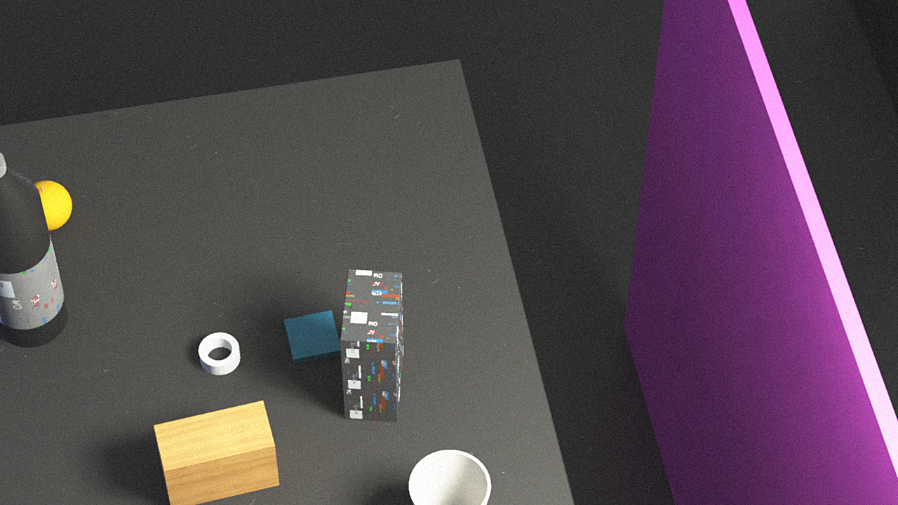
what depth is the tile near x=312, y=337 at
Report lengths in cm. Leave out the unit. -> 270
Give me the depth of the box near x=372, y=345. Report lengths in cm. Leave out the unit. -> 251
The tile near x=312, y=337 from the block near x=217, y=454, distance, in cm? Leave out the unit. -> 25
